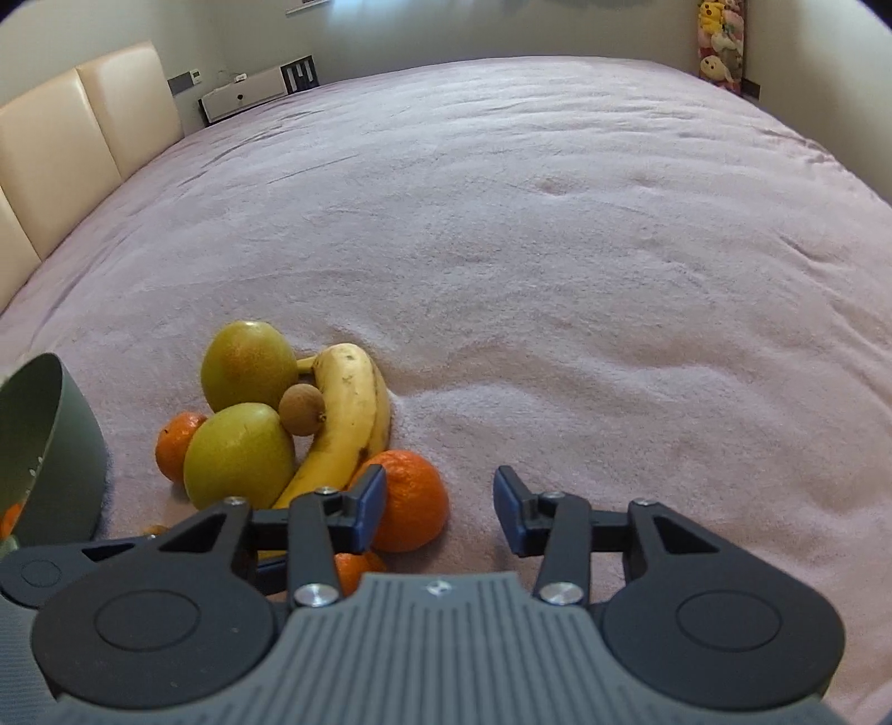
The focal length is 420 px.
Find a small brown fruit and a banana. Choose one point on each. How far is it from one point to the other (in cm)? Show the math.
Small brown fruit: pixel (301, 409), depth ~ 19.7 cm
Banana: pixel (354, 434), depth ~ 20.1 cm
Offset in the image plane ~ 2.9 cm
Depth offset = 20.1 - 19.7 = 0.4 cm
Straight-line distance = sqrt(offset in the image plane**2 + depth offset**2) = sqrt(2.9**2 + 0.4**2) = 2.9 cm
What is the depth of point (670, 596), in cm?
5.2
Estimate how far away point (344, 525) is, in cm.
9.6
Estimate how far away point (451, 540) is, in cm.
18.3
